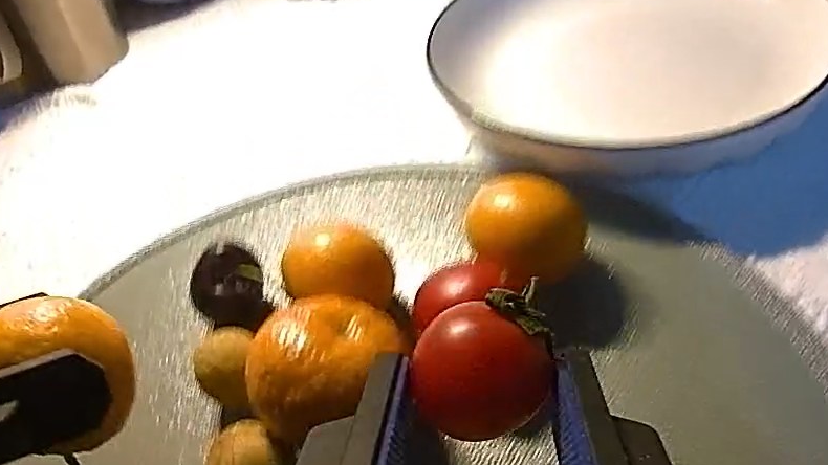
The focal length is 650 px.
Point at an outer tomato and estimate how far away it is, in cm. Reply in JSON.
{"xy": [479, 368], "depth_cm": 11.2}
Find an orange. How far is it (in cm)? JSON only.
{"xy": [310, 354], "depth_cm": 15.1}
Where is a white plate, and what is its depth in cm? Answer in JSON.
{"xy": [607, 56], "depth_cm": 28.3}
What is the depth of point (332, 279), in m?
0.184
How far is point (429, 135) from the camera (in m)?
0.274
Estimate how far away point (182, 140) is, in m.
0.313
